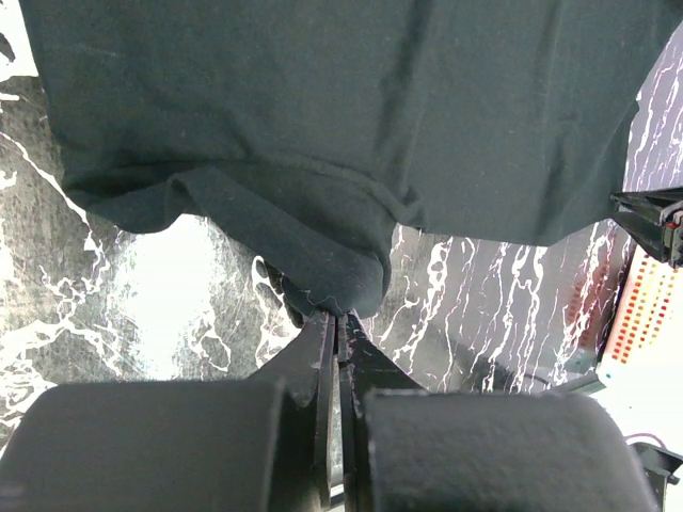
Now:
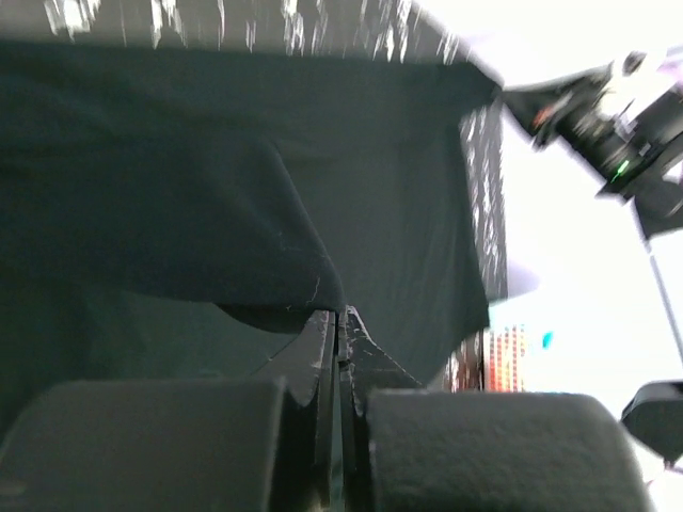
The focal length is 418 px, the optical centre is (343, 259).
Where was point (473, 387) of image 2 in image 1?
[607, 296]
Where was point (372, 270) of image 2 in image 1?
[535, 109]
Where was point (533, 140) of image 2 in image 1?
out of view
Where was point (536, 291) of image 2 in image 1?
out of view
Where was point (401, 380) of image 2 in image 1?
on the gripper
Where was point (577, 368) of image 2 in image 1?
out of view
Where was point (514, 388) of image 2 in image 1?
[659, 310]
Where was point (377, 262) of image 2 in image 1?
[542, 101]
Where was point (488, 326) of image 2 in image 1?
hidden
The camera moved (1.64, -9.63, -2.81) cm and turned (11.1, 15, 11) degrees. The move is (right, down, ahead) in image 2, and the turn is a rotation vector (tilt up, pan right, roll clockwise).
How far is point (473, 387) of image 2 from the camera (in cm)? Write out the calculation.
Same point in image 1: (607, 296)
Lens distortion: small
With the camera's turn undone = (607, 296) rotated by (-11.1, -15, -11) degrees = (487, 333)
Shift in y = 333 - 387 = -54 px
Pixels from centre = 333 - 259 = 74 px
Depth = (focal length × move down - pixels from centre × move ahead) / shift = (418 × (-9.63) - 74 × (-2.81)) / (-54) = (-4025.34 - (-207.94)) / (-54) = -3817.4 / (-54) = 70.7 cm
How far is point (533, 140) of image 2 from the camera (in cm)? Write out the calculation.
Same point in image 1: out of view, so can't triangulate
Estimated depth ≈ 56.3 cm
